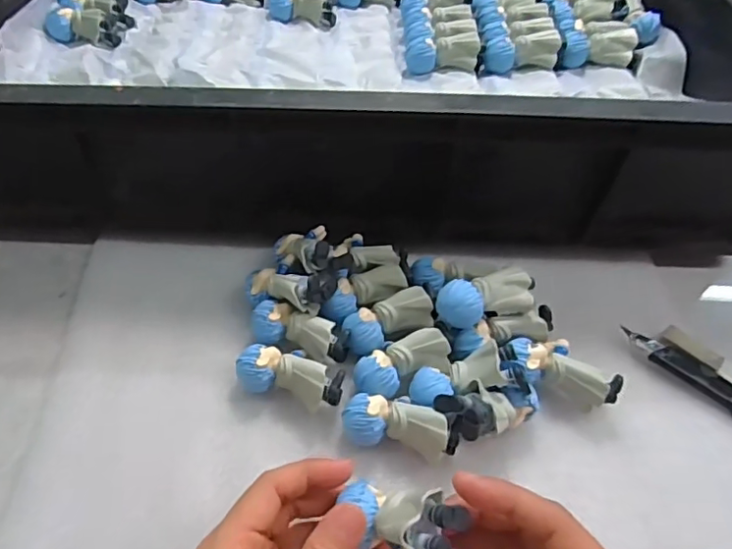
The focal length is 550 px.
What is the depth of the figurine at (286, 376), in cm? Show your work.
Opposite edges: (235, 362), (342, 392)
Actual size: about 6.5 cm
Size in the image = sqrt((342 - 235)^2 + (392 - 362)^2) = 111 px
Distance from the camera = focal length * actual size / size in the image = 550 * 6.5 / 111 = 32.2 cm
